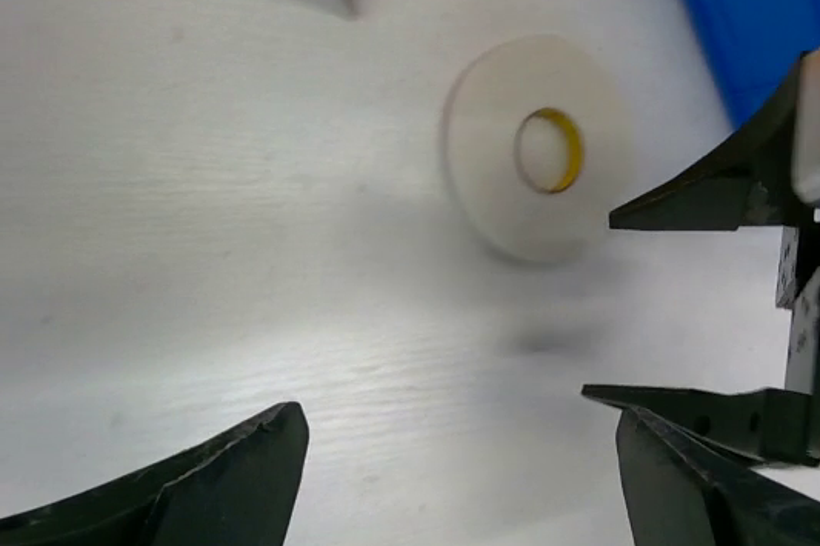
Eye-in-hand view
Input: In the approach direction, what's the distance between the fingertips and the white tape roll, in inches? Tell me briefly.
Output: 8 in along the approach axis.
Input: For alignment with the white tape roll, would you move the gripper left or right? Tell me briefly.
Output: Looks like right.
